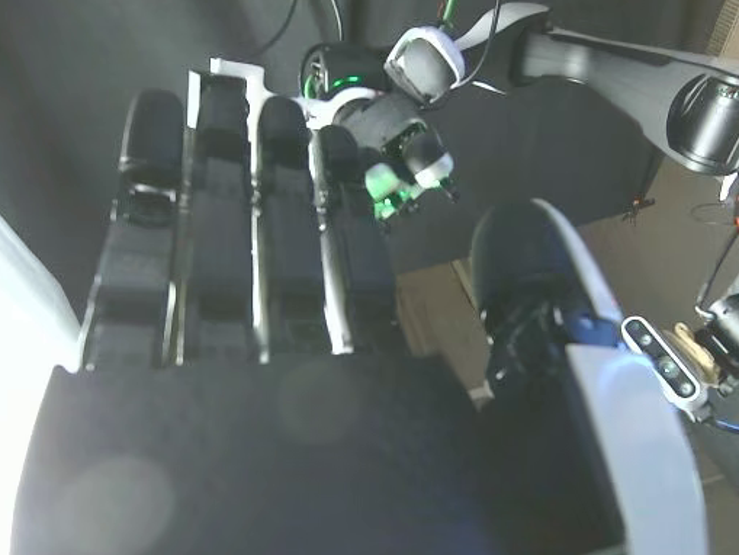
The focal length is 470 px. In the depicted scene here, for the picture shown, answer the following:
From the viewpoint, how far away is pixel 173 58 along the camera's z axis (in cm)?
71.1

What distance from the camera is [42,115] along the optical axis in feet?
2.29

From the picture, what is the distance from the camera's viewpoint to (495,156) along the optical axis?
1068 millimetres

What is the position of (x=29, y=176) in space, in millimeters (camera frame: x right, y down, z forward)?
(-542, -162, 737)

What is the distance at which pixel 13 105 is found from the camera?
67.8 cm

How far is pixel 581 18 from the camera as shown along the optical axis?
3.056 ft

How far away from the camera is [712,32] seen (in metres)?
1.11

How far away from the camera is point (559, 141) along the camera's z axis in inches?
43.96

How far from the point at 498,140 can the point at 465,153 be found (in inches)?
3.38

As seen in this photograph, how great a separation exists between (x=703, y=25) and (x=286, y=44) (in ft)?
3.35

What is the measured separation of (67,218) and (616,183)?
1318mm

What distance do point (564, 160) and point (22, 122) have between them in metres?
1.11

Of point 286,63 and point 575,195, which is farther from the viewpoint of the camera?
point 575,195

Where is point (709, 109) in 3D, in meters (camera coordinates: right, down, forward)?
(0.324, -0.161, 0.427)

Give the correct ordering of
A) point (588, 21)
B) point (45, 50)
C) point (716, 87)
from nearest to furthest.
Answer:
1. point (716, 87)
2. point (45, 50)
3. point (588, 21)

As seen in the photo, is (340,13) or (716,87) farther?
(340,13)

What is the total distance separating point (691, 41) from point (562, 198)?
18.78 inches

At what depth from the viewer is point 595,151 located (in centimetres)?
118.2

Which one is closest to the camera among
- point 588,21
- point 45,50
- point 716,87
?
point 716,87

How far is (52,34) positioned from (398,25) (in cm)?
52.5

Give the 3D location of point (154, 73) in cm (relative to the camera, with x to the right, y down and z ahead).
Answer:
(-32.7, -31.1, 71.5)

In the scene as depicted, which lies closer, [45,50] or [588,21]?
[45,50]

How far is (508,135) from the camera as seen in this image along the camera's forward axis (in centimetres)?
104.9
